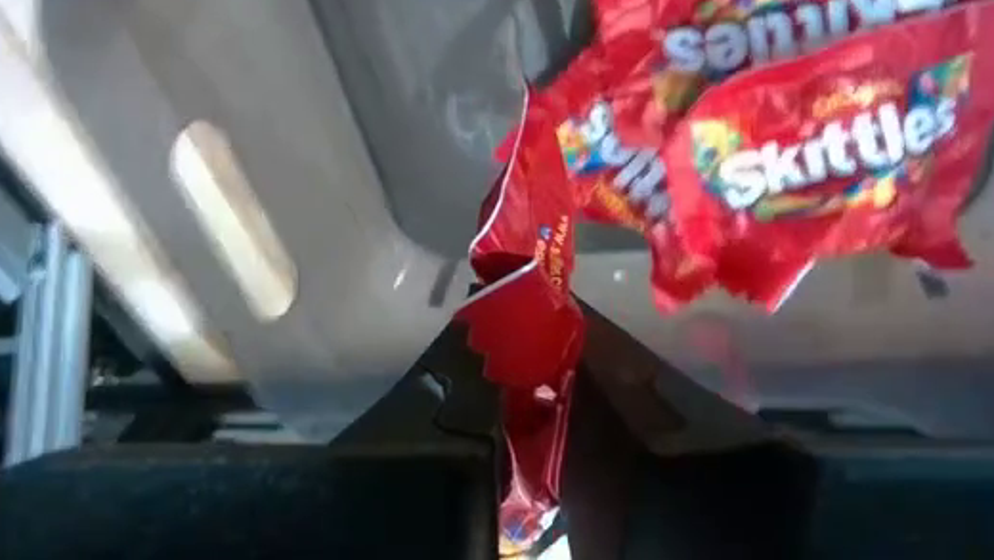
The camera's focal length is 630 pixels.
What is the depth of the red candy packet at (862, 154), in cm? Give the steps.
True span ≈ 7.1 cm
Edge pixels: (672, 189), (993, 130)
Apparent span = √((993 − 672)² + (189 − 130)²) = 326 px
Distance from the camera = focal length × true span ÷ apparent span = 630 × 7.1 ÷ 326 = 13.7 cm
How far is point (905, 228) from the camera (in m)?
0.145
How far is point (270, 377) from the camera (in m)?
0.303
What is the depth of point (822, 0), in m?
0.131
